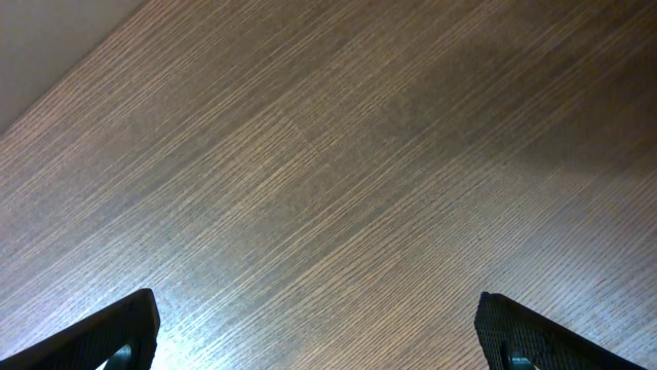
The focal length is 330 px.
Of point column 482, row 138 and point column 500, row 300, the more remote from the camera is point column 482, row 138.
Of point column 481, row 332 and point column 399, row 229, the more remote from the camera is point column 399, row 229.
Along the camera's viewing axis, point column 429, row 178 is 248 millimetres out.
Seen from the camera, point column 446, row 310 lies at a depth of 242 millimetres.
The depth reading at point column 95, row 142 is 269 millimetres.
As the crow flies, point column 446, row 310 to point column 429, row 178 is 97 millimetres.
